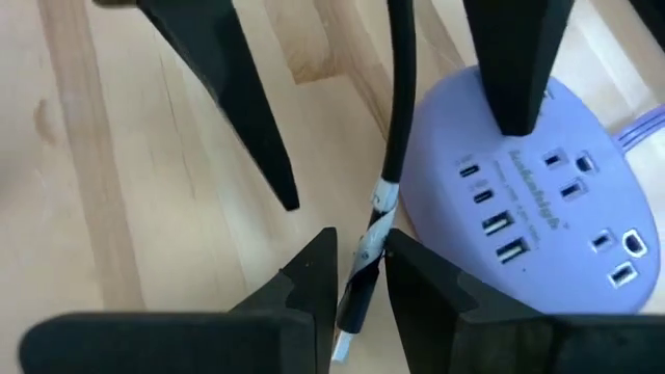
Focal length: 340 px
<question>Describe the move, relative to the hand, that would put the fingertips at the lilac power strip near (527, 208). A rough figure will do.</question>
<answer>Relative to the gripper's fingertips, the lilac power strip near (527, 208) is positioned 0.06 metres right, 0.00 metres up and 0.02 metres forward.</answer>
